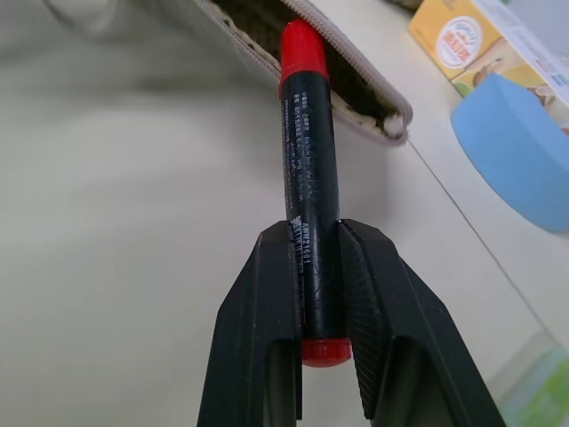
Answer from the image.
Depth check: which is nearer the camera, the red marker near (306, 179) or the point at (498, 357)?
That would be the red marker near (306, 179).
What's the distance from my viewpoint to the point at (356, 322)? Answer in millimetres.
71 millimetres from the camera.
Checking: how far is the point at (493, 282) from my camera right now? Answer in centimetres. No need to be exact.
23 centimetres.
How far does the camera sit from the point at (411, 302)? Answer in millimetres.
It's about 62 millimetres away.
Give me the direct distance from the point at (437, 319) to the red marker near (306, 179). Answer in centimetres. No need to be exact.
Estimated: 5 centimetres.
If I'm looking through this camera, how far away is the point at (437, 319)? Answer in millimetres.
Depth: 61 millimetres.
